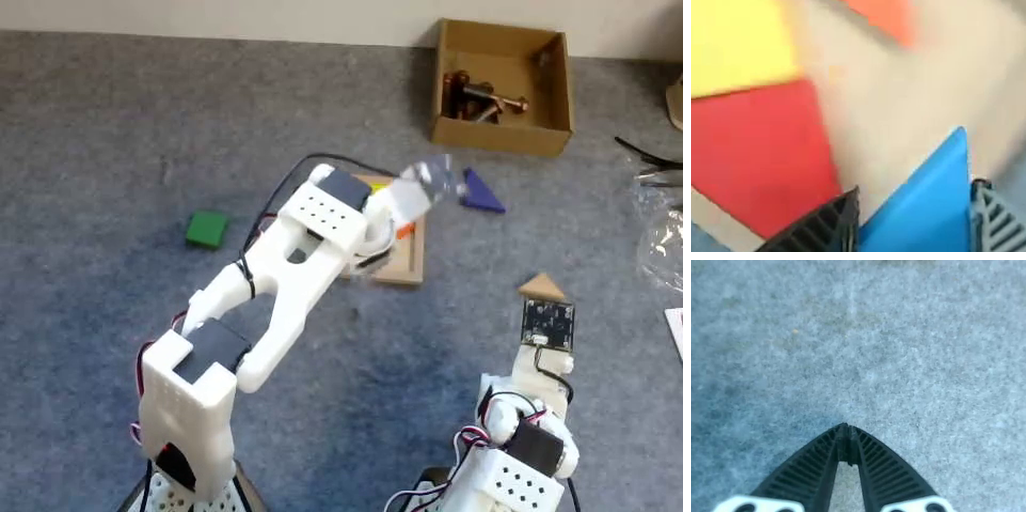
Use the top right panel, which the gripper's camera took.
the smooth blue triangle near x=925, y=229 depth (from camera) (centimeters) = 12.1
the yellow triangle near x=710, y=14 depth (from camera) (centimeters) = 16.4
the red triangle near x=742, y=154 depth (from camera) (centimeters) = 17.1
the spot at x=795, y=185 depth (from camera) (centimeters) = 16.9
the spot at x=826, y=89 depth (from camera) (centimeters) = 16.7
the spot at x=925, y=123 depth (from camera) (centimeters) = 16.2
